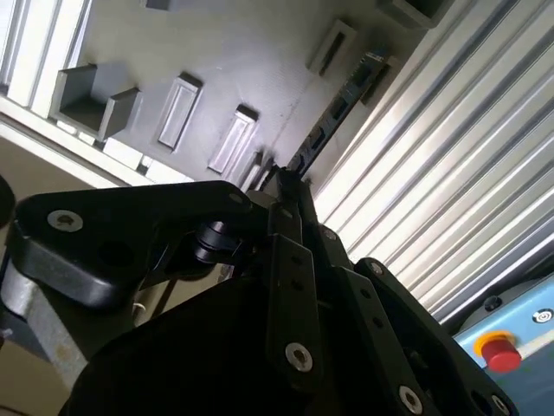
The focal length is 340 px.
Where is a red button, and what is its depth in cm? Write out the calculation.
Position in the image: (503, 359)
Edges: (487, 363), (515, 348)
Span in the image = sqrt((515 - 487)^2 + (363 - 348)^2) = 32 px
True span ≈ 2.8 cm
Distance = focal length * true span / span in the image = 340 * 2.8 / 32 = 29.7 cm
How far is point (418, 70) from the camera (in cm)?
24.7
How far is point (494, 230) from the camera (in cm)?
30.7
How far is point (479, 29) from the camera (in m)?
0.23
